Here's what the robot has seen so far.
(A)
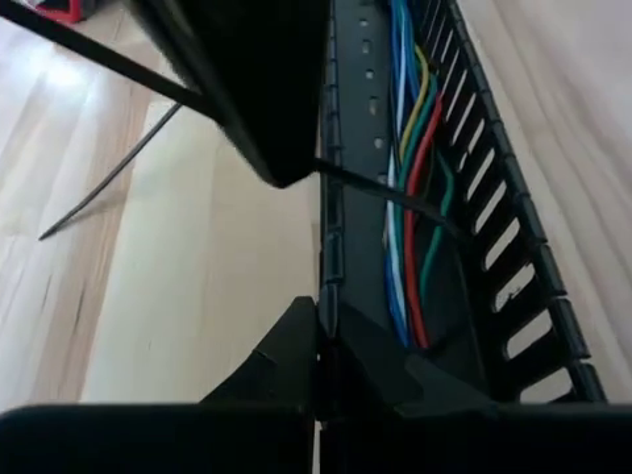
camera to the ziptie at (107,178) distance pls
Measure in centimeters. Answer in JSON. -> {"result_cm": 22.3}
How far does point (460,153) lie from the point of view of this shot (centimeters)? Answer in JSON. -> {"result_cm": 17.7}
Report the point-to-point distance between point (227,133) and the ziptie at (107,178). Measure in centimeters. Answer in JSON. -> {"result_cm": 15.5}
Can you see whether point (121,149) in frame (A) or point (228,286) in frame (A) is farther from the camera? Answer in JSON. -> {"result": "point (121,149) in frame (A)"}
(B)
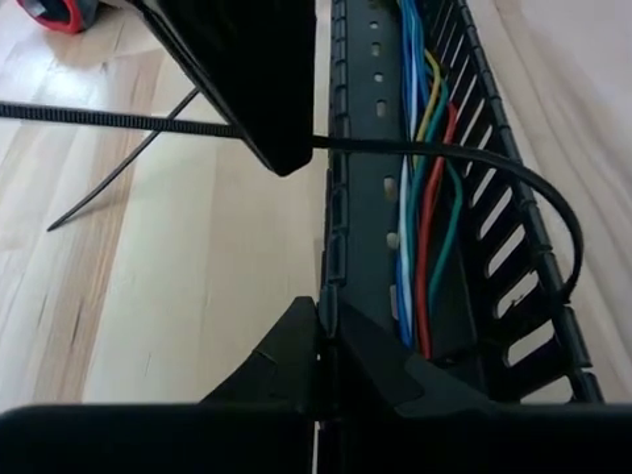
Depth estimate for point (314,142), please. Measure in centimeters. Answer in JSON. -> {"result_cm": 12.6}
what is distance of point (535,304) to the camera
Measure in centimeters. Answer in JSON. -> {"result_cm": 11.9}
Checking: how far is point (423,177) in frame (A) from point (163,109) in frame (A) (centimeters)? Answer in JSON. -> {"result_cm": 16.1}
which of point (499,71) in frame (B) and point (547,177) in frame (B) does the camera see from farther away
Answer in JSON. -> {"result": "point (499,71) in frame (B)"}
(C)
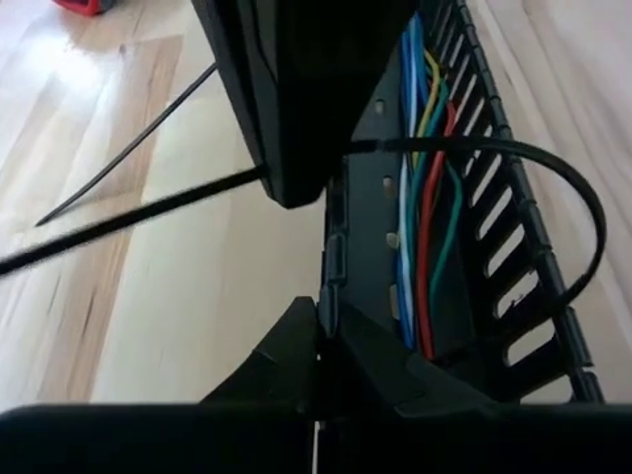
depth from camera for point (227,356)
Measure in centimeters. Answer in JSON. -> {"result_cm": 16.0}
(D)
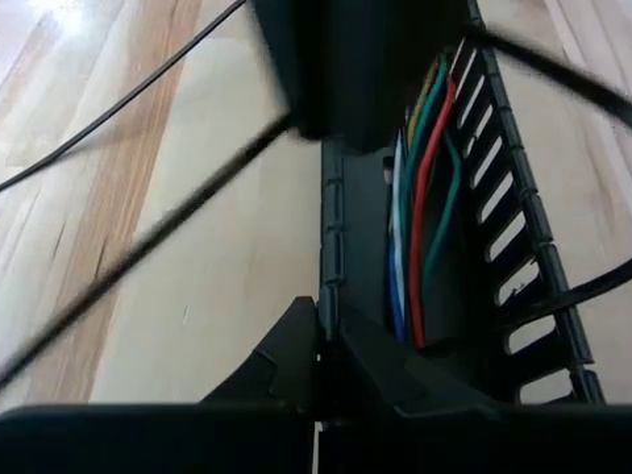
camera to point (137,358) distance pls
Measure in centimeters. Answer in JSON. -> {"result_cm": 13.9}
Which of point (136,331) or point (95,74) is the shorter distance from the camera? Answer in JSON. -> {"result": "point (136,331)"}
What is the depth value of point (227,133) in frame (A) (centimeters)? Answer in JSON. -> {"result_cm": 9.9}
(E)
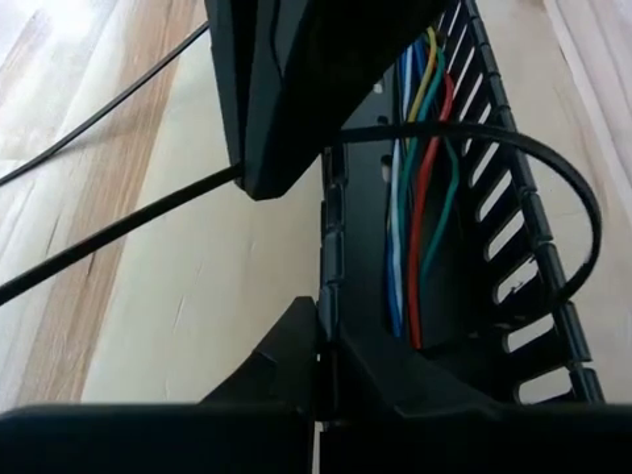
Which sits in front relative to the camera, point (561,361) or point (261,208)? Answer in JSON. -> {"result": "point (561,361)"}
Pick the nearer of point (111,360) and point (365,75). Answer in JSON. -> {"result": "point (365,75)"}
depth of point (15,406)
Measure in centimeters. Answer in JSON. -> {"result_cm": 12.8}
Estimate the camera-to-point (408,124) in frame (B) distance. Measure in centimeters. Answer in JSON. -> {"result_cm": 20.0}
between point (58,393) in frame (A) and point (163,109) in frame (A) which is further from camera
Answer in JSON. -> {"result": "point (163,109) in frame (A)"}
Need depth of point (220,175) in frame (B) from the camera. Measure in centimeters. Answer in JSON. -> {"result_cm": 21.7}
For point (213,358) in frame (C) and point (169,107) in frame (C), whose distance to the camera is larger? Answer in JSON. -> {"result": "point (169,107) in frame (C)"}
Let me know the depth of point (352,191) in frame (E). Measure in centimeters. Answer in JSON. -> {"result_cm": 16.5}
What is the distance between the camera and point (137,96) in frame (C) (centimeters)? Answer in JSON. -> {"result_cm": 25.7}
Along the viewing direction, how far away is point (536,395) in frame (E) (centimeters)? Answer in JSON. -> {"result_cm": 13.5}
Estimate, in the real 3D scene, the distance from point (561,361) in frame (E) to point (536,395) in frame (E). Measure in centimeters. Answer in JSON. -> {"result_cm": 2.9}
